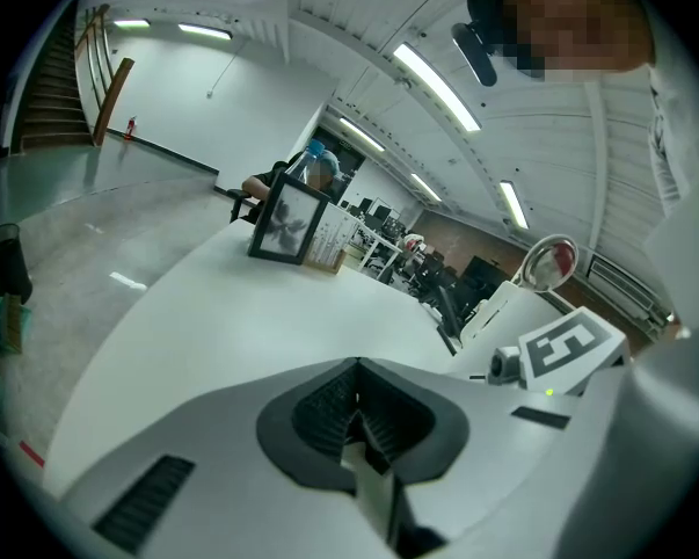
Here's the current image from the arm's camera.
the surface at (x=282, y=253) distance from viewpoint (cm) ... 32.8
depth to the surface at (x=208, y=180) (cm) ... 241.5
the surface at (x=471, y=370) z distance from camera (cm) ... 24.0
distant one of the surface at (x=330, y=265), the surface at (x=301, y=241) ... surface at (x=330, y=265)
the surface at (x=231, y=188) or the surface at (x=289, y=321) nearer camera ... surface at (x=289, y=321)
